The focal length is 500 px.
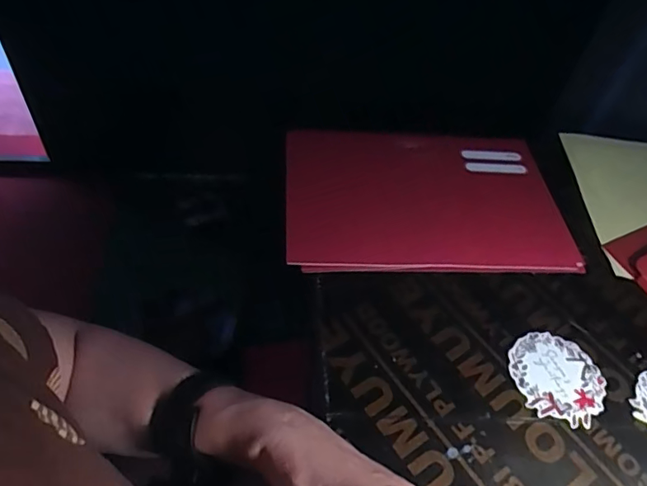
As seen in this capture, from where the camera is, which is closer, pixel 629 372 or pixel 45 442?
pixel 45 442

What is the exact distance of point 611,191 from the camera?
551mm

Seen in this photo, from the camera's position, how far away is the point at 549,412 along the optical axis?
37.7 cm

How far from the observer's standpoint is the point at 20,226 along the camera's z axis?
1.506 meters

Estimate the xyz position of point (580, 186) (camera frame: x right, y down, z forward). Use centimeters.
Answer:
(28.4, -6.3, 55.6)

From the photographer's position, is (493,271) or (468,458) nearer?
(468,458)

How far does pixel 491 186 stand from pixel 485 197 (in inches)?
0.71

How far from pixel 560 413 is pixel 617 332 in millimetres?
104

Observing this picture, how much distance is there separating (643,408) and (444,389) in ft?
0.498

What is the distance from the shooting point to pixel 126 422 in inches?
13.24

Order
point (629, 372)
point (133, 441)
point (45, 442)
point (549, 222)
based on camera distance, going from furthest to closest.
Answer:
point (549, 222) > point (629, 372) > point (133, 441) > point (45, 442)

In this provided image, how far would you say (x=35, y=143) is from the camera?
147.2cm

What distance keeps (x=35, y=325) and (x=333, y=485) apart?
21.6cm

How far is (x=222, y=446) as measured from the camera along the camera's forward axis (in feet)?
1.018

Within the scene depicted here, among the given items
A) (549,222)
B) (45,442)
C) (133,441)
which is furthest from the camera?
(549,222)

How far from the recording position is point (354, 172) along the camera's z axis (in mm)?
512

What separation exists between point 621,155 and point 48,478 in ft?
2.068

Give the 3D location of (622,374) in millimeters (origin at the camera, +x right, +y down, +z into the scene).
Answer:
(240, 105, 403)

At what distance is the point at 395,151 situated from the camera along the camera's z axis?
0.539m

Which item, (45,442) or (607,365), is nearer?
(45,442)

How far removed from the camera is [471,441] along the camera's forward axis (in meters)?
0.358

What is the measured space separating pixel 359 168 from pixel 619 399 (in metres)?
0.303

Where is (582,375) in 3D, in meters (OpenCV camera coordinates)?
(0.206, 0.106, 0.400)
